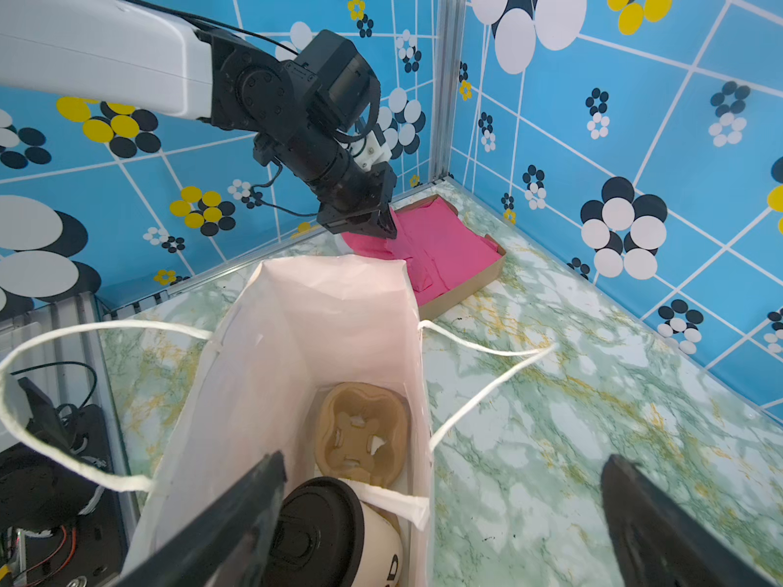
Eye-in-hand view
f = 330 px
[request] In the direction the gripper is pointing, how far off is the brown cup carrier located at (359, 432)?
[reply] roughly 23.1 cm
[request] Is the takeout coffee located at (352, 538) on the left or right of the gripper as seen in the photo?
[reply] left
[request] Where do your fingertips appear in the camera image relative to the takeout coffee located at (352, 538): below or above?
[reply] above
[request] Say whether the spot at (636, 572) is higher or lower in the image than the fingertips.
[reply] lower
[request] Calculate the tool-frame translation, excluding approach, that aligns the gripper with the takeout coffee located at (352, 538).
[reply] left 6.6 cm, then down 18.6 cm
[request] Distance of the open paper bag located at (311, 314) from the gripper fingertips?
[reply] roughly 23.7 cm
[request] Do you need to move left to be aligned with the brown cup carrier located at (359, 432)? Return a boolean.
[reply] true
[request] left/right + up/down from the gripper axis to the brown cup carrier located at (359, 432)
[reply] left 10.0 cm, then down 25.6 cm
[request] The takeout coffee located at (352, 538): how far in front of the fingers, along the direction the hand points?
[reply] roughly 7.9 cm
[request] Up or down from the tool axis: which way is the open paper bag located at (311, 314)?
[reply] down
